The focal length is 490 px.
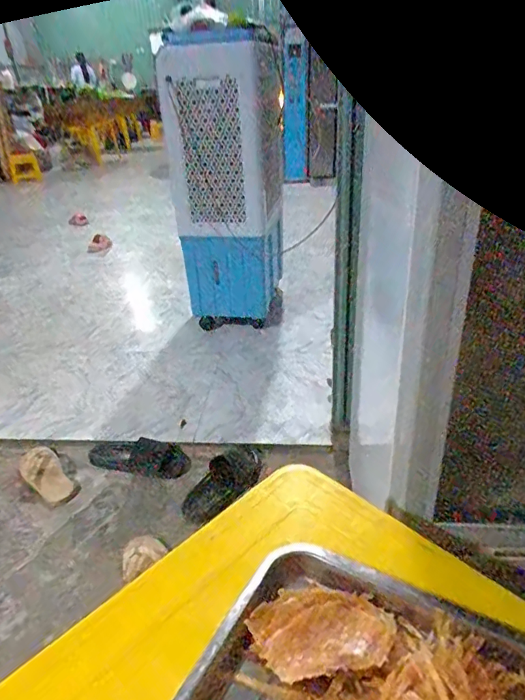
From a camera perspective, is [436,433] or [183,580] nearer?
[183,580]

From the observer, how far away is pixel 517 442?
599mm

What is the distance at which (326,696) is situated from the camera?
362mm

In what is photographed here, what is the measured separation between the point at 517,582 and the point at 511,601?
235 millimetres

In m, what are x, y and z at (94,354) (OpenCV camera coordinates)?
(-0.615, 0.016, 1.796)

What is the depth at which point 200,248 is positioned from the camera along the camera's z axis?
1.745 meters

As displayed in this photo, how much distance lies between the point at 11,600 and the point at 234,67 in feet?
4.687

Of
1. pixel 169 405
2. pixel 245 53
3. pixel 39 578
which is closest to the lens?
pixel 39 578

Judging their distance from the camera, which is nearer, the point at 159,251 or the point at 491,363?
the point at 491,363

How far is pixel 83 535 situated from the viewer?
1.177 meters

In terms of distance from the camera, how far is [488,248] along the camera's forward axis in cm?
45.9

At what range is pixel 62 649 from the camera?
417 millimetres

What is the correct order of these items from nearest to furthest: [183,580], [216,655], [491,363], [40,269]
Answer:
1. [216,655]
2. [183,580]
3. [491,363]
4. [40,269]

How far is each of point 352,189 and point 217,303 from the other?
96.7 cm

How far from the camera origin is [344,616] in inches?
15.80

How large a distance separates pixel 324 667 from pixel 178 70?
1.466 meters

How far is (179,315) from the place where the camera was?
2.175m

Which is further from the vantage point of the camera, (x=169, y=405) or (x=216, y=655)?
(x=169, y=405)

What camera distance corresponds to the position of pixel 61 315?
219.2 centimetres

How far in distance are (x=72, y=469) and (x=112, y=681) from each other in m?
1.010

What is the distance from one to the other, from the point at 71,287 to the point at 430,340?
2.128 meters

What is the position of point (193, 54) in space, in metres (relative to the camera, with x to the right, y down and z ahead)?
(-0.189, -0.816, 1.355)

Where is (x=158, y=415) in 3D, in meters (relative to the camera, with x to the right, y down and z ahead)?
(-0.322, 0.203, 1.518)
